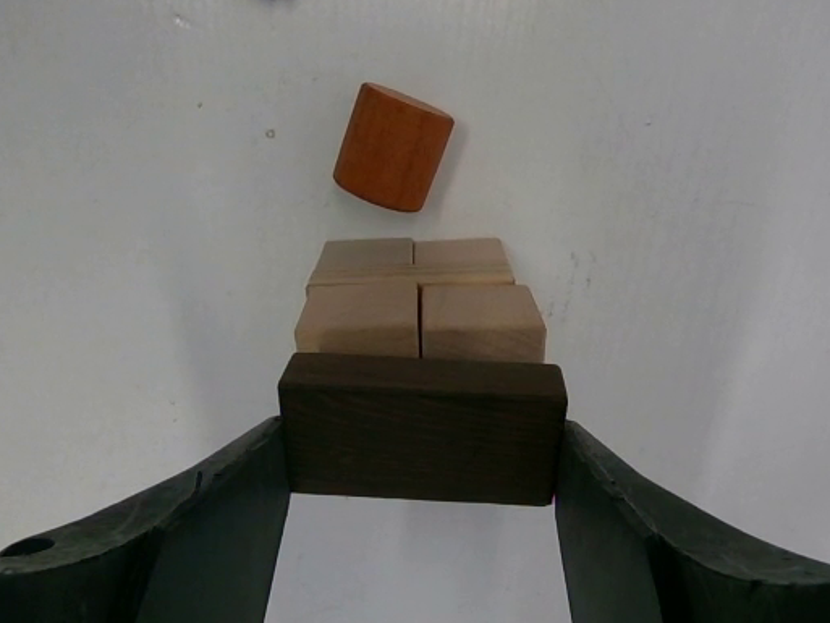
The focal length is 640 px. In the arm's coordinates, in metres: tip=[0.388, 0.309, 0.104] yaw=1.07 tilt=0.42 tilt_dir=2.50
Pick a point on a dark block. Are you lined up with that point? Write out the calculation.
Dark block: at (376, 426)
Where the gripper would land: (422, 430)
Error right in the image ≈ -0.011 m
Error up in the image ≈ 0.007 m
Image right, in the arm's axes = (cos(yaw), sin(yaw)) = (cos(1.07), sin(1.07)) = (0.480, 0.877)
Image up, in the arm's axes = (-sin(yaw), cos(yaw)) = (-0.877, 0.480)
Move = error right × image right + error up × image up = -0.011 × (0.480, 0.877) + 0.007 × (-0.877, 0.480) = (-0.011, -0.006) m
New position = tip + move = (0.388, 0.309) + (-0.011, -0.006) = (0.377, 0.303) m
Distance to move = √((-0.011)² + (-0.006)²) = 0.013 m
Lined up (within 0.02 m)? 0.013 < 0.02, so yes
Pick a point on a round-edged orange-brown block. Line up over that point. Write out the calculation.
Round-edged orange-brown block: at (393, 144)
Where the gripper would land: (422, 430)
Error right in the image ≈ -0.005 m
Error up in the image ≈ 0.055 m
Image right, in the arm's axes = (cos(yaw), sin(yaw)) = (cos(1.07), sin(1.07)) = (0.480, 0.877)
Image up, in the arm's axes = (-sin(yaw), cos(yaw)) = (-0.877, 0.480)
Move = error right × image right + error up × image up = -0.005 × (0.480, 0.877) + 0.055 × (-0.877, 0.480) = (-0.051, 0.022) m
New position = tip + move = (0.388, 0.309) + (-0.051, 0.022) = (0.337, 0.331) m
Distance to move = √((-0.051)² + 0.022²) = 0.056 m
Lined up before moving (within 0.02 m)? 0.056 ≥ 0.02, so no
